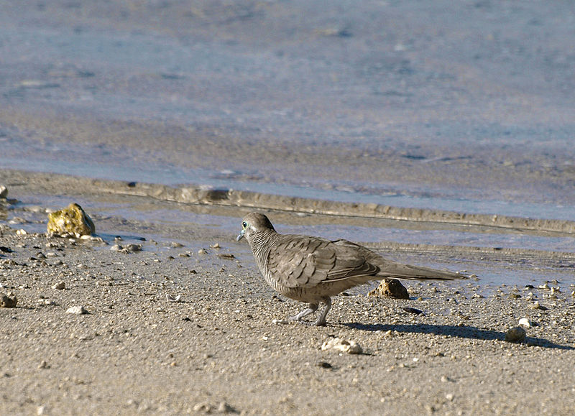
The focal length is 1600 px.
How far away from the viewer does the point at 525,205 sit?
1877cm

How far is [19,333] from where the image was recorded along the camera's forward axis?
9.22 meters

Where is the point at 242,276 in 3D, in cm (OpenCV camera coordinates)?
(-36, 55, 1299)

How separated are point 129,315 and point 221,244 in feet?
15.9

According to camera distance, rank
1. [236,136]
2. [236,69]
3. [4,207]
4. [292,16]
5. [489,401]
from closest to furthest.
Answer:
[489,401]
[4,207]
[236,136]
[236,69]
[292,16]

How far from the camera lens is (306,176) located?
20.8 meters

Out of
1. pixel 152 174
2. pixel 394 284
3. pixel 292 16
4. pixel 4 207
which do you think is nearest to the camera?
pixel 394 284

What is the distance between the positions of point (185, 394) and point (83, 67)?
2388 cm

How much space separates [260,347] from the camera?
9.23 m

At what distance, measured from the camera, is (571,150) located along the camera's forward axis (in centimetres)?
2316

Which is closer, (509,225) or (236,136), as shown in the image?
(509,225)

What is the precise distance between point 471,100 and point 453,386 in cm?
2037

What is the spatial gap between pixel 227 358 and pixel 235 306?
2.41 meters

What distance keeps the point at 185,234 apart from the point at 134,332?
238 inches

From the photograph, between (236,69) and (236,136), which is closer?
(236,136)

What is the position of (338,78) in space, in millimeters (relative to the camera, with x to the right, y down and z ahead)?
(969, -2474, 30672)

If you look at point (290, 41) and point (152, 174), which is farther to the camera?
point (290, 41)

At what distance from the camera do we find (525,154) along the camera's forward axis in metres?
22.9

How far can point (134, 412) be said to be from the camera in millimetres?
7113

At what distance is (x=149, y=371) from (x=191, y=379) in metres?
0.31

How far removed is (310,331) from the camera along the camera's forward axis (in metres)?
10.2

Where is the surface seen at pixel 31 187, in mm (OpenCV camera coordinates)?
(-2922, -230, 18344)

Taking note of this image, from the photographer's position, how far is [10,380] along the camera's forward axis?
775 cm
